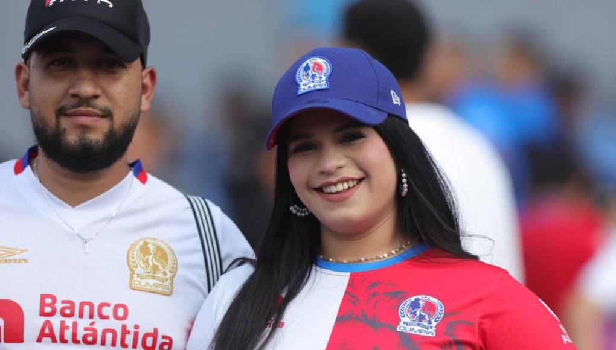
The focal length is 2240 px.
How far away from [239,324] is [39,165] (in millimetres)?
1214

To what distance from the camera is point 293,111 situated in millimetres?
6730

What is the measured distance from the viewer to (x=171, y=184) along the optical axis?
621 inches

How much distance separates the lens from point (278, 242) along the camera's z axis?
7277 mm

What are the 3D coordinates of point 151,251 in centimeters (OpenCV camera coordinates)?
(-52, 25, 745)

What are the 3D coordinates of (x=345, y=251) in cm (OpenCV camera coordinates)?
(12, 24, 702)

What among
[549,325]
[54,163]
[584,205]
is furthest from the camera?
[584,205]

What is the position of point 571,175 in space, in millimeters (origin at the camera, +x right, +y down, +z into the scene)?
(1332, 2, 11305)

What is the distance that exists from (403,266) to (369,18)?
1896 millimetres

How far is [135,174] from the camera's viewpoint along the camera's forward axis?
25.6ft

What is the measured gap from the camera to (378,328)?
6422 mm

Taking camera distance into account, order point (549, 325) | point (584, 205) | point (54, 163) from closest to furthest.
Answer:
point (549, 325)
point (54, 163)
point (584, 205)

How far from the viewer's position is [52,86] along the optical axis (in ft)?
23.8

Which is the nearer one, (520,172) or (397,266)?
(397,266)

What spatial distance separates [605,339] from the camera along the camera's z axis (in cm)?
941

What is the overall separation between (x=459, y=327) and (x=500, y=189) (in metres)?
1.65

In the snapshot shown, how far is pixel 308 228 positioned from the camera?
727cm

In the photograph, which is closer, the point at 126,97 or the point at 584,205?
the point at 126,97

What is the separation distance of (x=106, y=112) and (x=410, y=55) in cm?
154

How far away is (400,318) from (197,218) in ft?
4.95

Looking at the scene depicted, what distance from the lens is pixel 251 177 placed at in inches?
575

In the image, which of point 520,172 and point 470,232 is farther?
point 520,172

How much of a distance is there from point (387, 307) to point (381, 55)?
2103 millimetres
